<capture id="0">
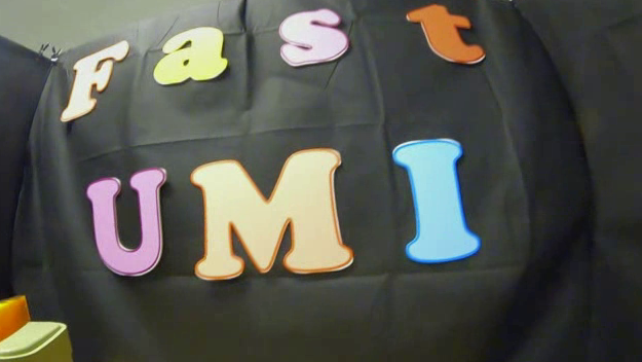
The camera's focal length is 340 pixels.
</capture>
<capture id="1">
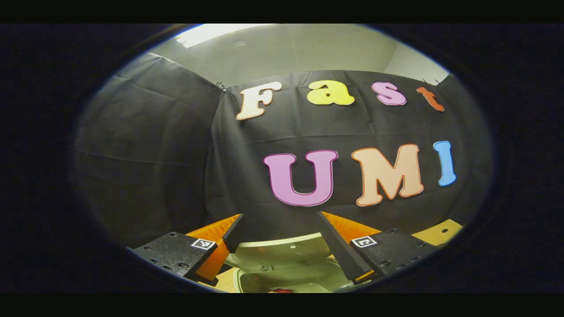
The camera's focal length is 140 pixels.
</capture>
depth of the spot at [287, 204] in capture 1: 0.60 m
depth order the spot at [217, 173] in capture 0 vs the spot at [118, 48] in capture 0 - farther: The spot at [118, 48] in capture 0
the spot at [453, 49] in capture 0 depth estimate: 0.79 m
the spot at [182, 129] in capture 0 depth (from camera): 0.82 m
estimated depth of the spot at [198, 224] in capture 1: 0.56 m
